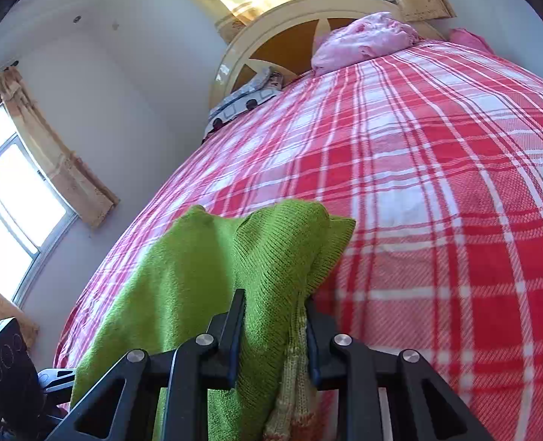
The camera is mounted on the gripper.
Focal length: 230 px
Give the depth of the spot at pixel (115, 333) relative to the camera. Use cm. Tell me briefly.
About 12.3 cm from the camera.
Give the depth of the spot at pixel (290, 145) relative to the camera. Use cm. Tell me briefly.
About 40.1 cm from the camera.
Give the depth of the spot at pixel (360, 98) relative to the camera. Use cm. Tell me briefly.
About 40.1 cm from the camera.
